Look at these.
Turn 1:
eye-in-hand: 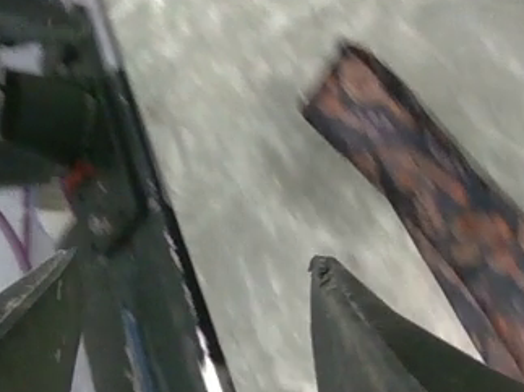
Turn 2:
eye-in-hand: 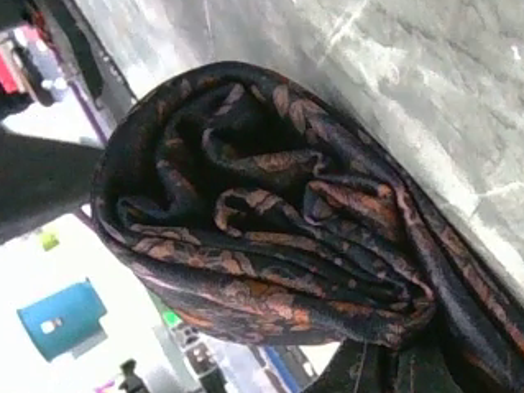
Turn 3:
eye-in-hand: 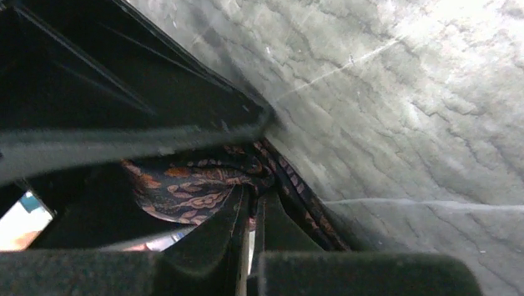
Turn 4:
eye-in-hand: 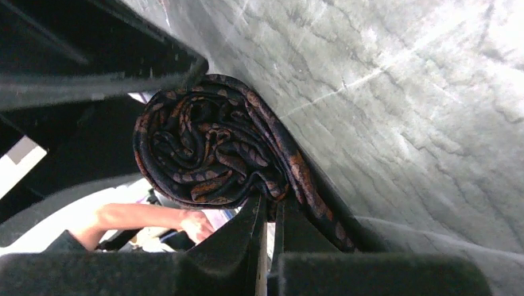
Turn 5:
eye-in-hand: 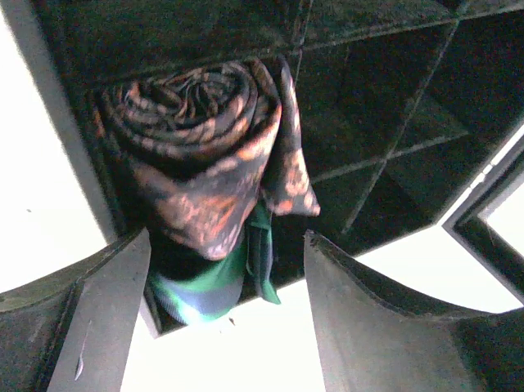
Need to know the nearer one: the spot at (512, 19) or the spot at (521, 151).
the spot at (512, 19)

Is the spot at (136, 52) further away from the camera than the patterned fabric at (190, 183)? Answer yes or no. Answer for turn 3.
no

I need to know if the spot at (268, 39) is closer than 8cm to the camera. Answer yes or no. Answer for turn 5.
no

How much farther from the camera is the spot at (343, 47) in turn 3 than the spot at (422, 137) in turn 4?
2.2cm

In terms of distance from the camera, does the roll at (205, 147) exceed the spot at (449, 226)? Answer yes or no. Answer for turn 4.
yes

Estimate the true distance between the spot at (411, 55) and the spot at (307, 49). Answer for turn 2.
4.1cm

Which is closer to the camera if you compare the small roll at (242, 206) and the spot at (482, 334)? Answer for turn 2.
the spot at (482, 334)

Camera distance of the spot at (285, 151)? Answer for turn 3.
13.3cm

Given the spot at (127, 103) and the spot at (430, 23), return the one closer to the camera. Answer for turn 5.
the spot at (127, 103)

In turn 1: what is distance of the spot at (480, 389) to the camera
7.8cm

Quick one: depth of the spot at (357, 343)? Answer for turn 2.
12.2cm

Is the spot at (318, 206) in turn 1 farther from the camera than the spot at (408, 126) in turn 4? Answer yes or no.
yes

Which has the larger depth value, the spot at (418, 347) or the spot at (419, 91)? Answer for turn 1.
the spot at (419, 91)

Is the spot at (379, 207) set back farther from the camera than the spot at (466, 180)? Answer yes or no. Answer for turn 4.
yes

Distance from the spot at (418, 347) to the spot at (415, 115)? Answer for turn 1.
18.4cm

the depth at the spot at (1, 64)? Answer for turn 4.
11.4cm

